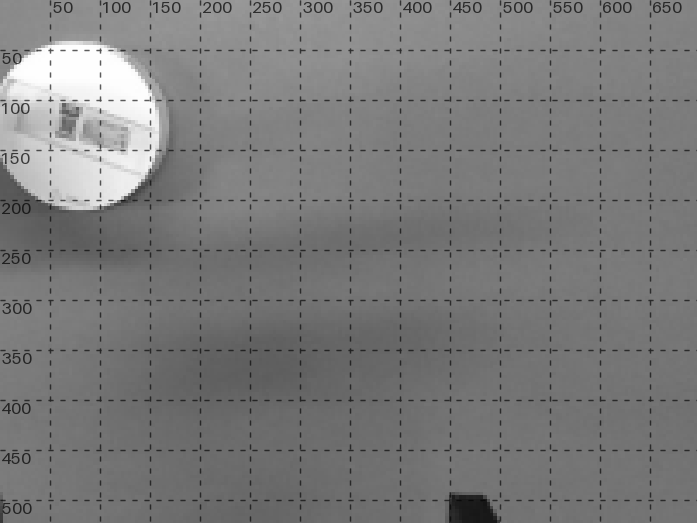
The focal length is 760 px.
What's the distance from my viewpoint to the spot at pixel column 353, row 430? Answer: about 0.610 m
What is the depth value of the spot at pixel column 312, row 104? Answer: about 0.543 m
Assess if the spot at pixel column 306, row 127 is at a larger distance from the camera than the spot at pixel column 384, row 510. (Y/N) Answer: N
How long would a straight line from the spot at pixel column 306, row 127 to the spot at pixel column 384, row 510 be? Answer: about 0.318 m
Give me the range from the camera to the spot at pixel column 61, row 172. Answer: about 0.515 m
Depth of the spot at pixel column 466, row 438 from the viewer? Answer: about 0.617 m
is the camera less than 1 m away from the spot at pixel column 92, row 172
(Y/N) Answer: Y
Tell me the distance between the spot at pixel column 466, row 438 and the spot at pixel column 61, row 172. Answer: about 0.373 m
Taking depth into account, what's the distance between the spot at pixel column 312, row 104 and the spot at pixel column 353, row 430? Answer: about 0.259 m
